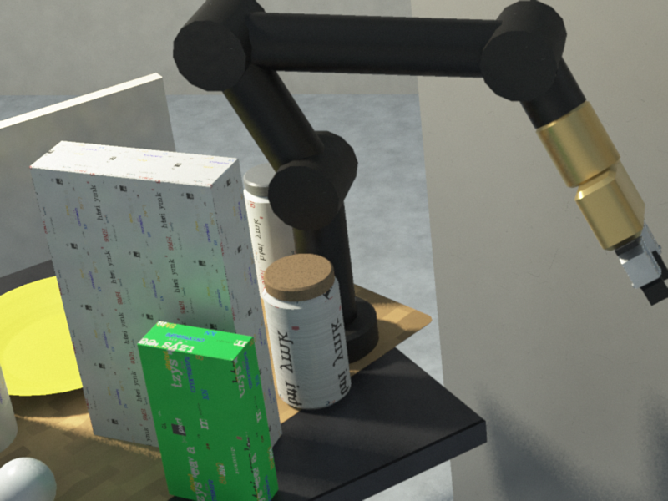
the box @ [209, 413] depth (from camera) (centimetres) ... 123
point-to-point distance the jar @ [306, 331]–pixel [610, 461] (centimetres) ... 63
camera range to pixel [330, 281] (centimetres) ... 134
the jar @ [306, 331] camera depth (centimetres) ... 135
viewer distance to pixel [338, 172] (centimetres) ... 137
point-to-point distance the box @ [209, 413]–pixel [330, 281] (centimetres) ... 19
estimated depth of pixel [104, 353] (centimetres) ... 134
